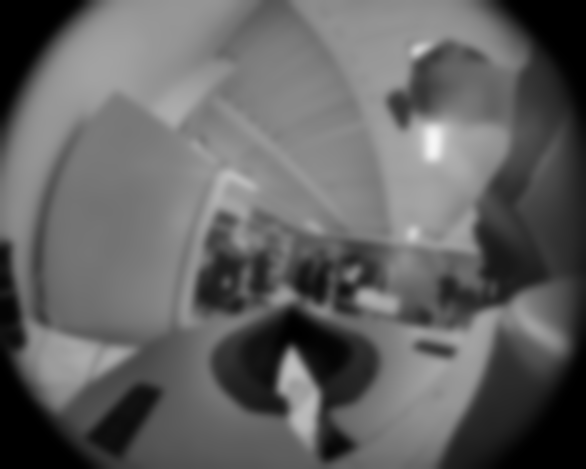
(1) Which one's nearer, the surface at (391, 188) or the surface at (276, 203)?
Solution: surface at (391, 188)
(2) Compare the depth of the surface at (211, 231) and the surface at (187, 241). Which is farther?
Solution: surface at (211, 231)
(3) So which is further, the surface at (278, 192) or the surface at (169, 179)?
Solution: surface at (278, 192)
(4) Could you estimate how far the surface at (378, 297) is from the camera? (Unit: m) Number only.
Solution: 1.7
